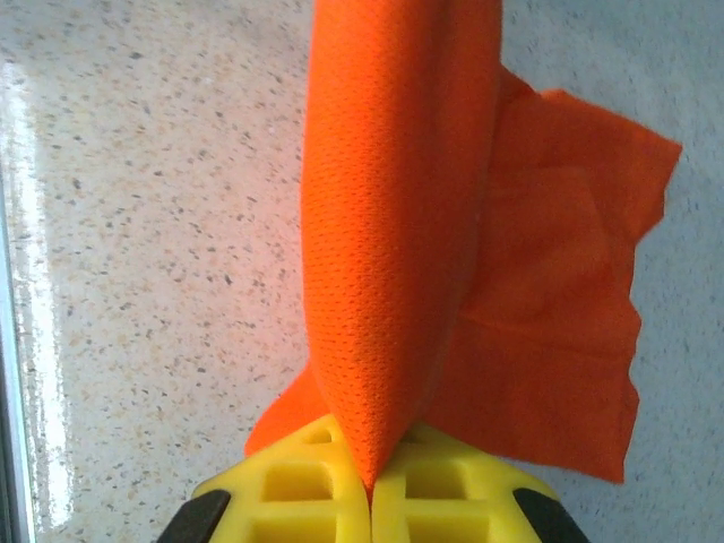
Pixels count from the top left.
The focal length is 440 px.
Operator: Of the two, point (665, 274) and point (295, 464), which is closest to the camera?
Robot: point (295, 464)
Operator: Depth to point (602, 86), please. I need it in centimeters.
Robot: 31.7
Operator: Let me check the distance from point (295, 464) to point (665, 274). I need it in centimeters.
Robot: 34.7
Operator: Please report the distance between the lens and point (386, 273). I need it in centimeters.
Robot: 7.3
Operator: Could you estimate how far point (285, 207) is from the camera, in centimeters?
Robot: 24.4
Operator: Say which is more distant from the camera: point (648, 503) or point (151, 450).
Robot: point (648, 503)
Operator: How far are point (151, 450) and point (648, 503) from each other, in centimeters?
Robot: 32.7
